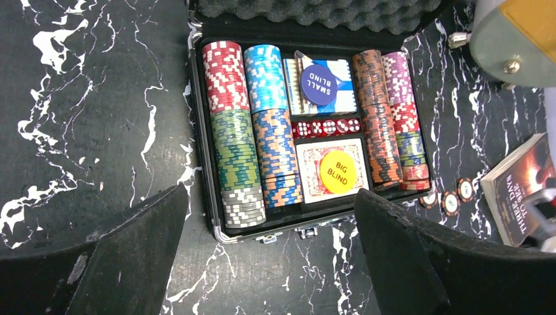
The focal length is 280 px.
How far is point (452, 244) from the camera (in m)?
0.075
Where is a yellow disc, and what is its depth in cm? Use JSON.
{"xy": [338, 172], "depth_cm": 31.8}
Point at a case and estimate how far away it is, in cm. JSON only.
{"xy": [325, 42], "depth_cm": 33.1}
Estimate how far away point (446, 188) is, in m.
0.443
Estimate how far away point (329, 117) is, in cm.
34.1
